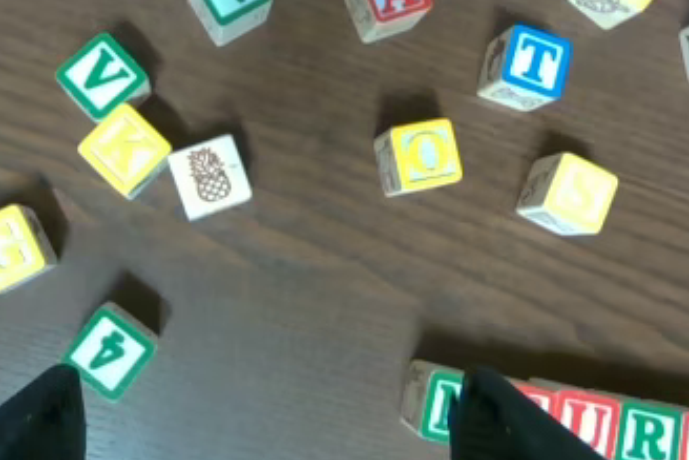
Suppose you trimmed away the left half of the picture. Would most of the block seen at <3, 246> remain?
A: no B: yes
A
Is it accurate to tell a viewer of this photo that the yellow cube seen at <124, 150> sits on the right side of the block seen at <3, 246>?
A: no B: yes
B
